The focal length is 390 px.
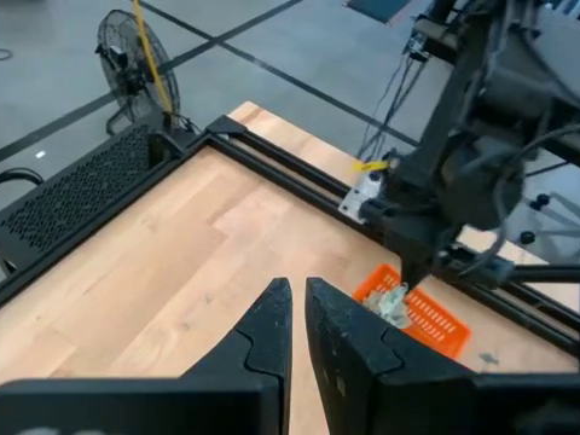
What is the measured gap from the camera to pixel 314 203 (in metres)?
0.724

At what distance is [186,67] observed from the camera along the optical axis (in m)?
2.517

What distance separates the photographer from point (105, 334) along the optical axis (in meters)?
0.483

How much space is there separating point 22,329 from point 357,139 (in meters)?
2.202

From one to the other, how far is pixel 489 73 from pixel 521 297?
0.457 meters

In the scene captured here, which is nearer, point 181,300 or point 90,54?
point 181,300

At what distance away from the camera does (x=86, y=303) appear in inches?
19.70

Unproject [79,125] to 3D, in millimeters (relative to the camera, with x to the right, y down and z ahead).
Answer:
(-1082, -475, 1917)

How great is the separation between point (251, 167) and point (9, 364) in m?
0.488

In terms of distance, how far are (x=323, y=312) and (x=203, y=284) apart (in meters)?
0.506

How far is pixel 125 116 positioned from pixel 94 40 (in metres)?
0.844

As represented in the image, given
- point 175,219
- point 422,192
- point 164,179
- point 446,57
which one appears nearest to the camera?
point 422,192

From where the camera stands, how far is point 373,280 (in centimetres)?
60.3

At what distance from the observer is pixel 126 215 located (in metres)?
0.605

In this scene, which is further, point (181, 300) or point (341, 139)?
point (341, 139)

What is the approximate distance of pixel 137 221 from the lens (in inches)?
23.71

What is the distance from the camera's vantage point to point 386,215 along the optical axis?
492 mm

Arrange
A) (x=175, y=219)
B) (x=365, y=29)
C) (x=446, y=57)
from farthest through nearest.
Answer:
(x=365, y=29)
(x=446, y=57)
(x=175, y=219)

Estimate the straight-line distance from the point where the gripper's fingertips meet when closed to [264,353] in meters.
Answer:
0.046

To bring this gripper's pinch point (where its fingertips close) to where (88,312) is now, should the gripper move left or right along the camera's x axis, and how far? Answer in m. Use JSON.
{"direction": "left", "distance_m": 0.267}

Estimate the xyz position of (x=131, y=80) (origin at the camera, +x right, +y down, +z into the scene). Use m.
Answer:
(-0.712, -0.614, 1.694)

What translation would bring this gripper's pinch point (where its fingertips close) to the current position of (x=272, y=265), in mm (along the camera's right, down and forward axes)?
(-30, 55, 510)

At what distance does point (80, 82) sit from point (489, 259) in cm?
234.7

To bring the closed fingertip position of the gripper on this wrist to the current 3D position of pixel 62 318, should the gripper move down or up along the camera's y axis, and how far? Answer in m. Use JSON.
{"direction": "down", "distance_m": 0.110}

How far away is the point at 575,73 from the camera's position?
1.059 meters

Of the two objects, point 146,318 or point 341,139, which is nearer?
point 146,318

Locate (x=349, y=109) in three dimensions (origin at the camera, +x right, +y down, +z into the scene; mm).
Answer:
(388, -716, 2632)
